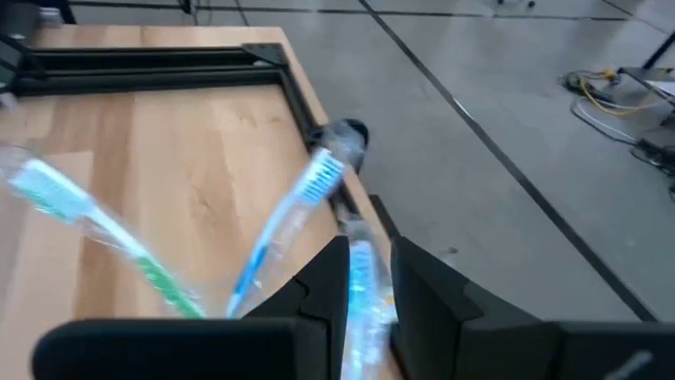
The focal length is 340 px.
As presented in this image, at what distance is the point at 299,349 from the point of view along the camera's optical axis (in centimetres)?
3.6

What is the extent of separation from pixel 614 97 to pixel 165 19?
129.68 inches

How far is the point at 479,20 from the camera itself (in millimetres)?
3231

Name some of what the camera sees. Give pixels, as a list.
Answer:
- wrapped toothbrush [357, 277]

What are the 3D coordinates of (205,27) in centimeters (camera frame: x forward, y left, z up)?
(56.4, 22.0, 27.0)

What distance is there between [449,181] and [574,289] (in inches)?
27.36

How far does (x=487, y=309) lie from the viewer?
0.201 ft

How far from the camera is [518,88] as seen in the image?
8.139ft

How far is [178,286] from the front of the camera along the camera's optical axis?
0.196 meters

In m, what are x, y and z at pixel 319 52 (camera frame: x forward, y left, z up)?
(2.321, 0.126, 0.941)

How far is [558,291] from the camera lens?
139.3cm

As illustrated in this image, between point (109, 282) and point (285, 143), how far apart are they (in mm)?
230

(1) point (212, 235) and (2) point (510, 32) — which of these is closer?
(1) point (212, 235)

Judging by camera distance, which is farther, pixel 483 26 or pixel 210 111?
pixel 483 26

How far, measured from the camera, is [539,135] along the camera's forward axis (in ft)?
6.973

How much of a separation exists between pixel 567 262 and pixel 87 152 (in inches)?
69.14

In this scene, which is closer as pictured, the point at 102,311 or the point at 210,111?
the point at 102,311

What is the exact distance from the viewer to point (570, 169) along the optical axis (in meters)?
1.951
